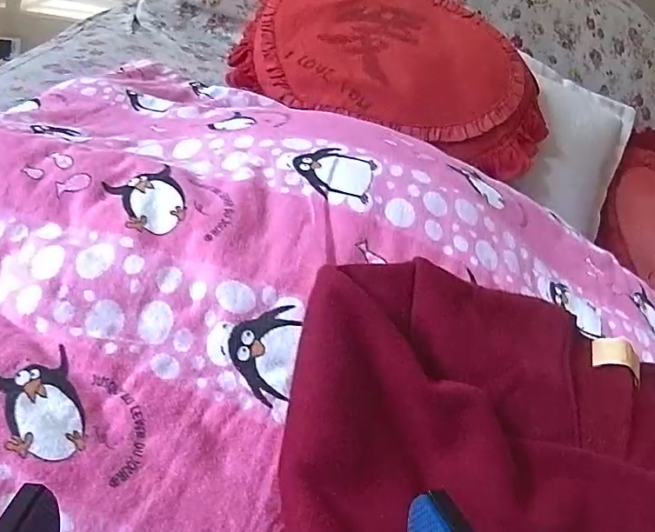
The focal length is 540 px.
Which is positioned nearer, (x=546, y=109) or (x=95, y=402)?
(x=95, y=402)

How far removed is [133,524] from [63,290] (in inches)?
4.73

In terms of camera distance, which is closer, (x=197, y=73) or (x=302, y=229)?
(x=302, y=229)

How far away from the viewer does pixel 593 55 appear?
82.1cm

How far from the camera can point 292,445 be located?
206 millimetres

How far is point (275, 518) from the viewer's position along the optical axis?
0.20 metres

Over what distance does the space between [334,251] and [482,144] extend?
439mm

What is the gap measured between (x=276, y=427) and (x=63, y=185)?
0.582 ft

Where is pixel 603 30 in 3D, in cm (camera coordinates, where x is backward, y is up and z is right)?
(-81.0, 43.8, 50.6)

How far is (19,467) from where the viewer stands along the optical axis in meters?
0.17

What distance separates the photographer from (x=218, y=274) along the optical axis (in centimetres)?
26.0

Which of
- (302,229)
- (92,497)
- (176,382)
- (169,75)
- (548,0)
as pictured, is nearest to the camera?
(92,497)

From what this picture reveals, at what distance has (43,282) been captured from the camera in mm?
233

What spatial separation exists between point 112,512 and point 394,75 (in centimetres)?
60.5

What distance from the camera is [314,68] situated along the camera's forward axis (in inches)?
25.97

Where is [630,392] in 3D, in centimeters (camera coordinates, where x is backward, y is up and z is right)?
(-28.3, -6.6, 18.7)

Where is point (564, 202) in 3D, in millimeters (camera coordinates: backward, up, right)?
(-741, 104, 352)

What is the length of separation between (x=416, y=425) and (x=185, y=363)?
0.354ft

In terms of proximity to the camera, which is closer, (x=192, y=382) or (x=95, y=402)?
(x=95, y=402)

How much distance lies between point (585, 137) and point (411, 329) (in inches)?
26.42

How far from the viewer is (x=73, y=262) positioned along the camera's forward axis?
0.24 meters

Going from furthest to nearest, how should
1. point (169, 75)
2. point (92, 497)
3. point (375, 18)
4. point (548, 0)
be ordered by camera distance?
point (548, 0) > point (375, 18) > point (169, 75) > point (92, 497)

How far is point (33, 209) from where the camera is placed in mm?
264
